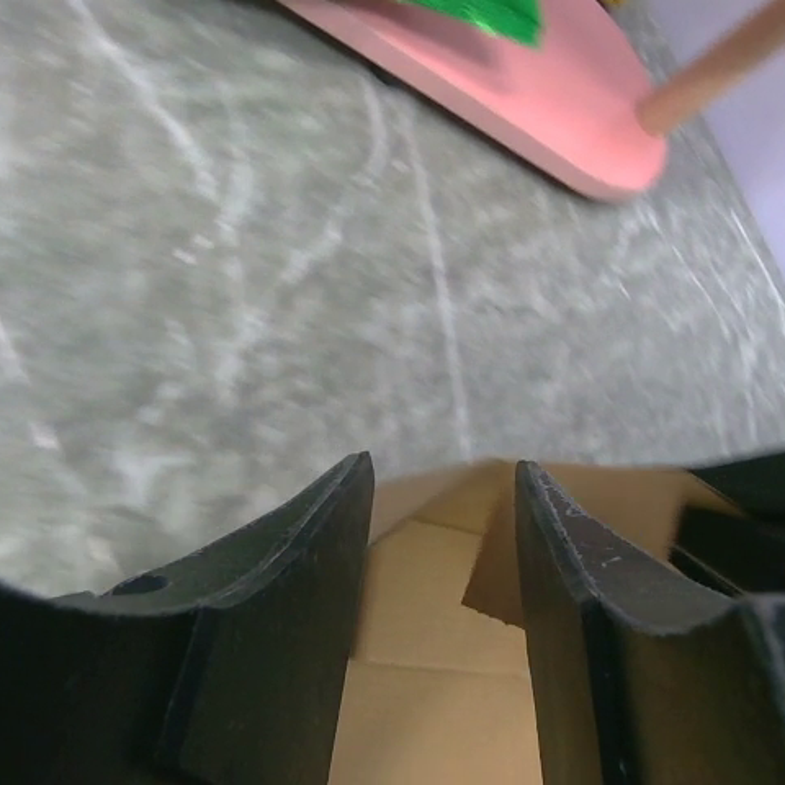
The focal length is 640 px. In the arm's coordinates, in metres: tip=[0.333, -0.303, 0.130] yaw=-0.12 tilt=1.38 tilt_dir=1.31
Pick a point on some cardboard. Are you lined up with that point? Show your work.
Cardboard: pixel (439, 707)
Where the gripper would land if lowered vertically: (261, 553)
Error right in the image ≈ 0.081 m
Error up in the image ≈ -0.049 m
Image right, in the arm's axes = (cos(yaw), sin(yaw)) = (cos(-0.12), sin(-0.12)) = (0.993, -0.120)
Image up, in the arm's axes = (-sin(yaw), cos(yaw)) = (0.120, 0.993)
Move = error right × image right + error up × image up = 0.081 × (0.993, -0.120) + (-0.049) × (0.120, 0.993) = (0.075, -0.058) m
New position = tip + move = (0.333, -0.303) + (0.075, -0.058) = (0.408, -0.361) m
Length of the move = √(0.075² + (-0.058)²) = 0.095 m
Lined up (within 0.02 m)? 0.095 ≥ 0.02, so no
